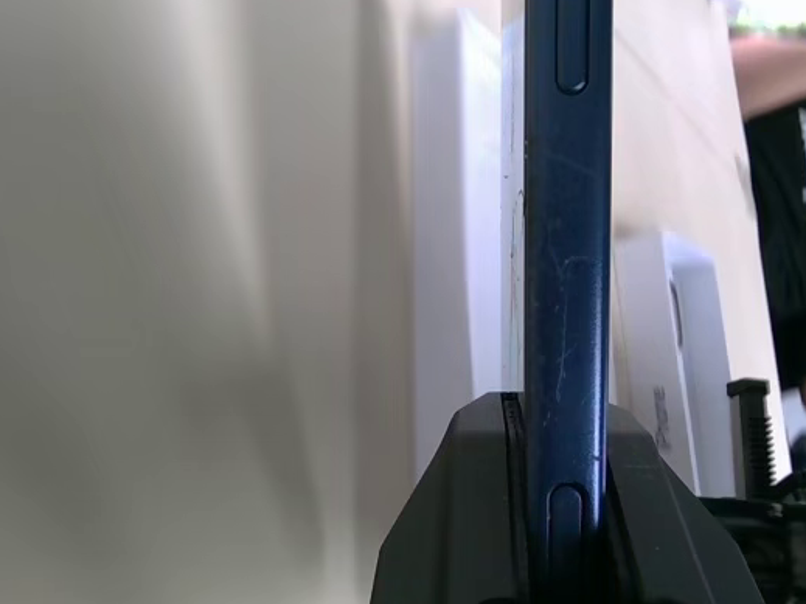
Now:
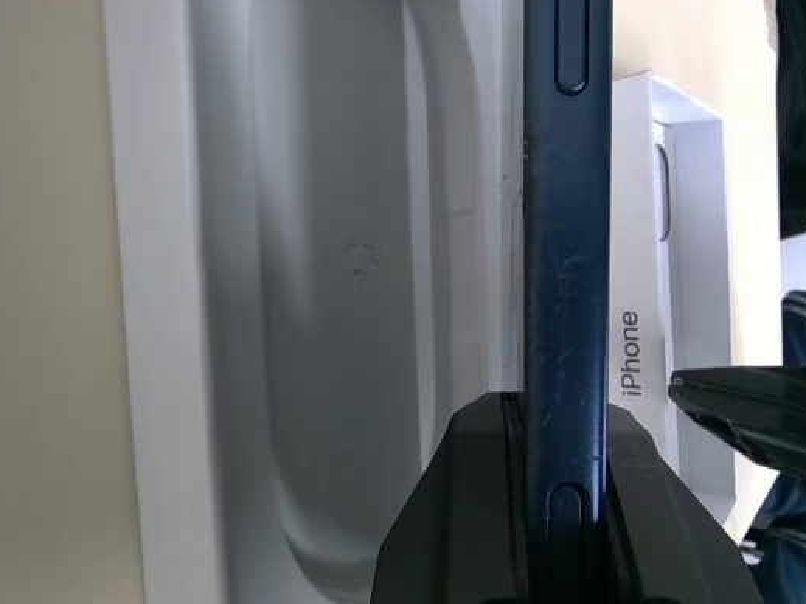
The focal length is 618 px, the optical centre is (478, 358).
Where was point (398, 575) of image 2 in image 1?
on the gripper
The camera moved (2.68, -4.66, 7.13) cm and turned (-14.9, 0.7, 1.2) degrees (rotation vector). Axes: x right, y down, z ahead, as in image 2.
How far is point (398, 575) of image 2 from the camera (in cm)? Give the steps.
Same point in image 1: it moves with the camera, so can't triangulate
Depth ≈ 6.2 cm
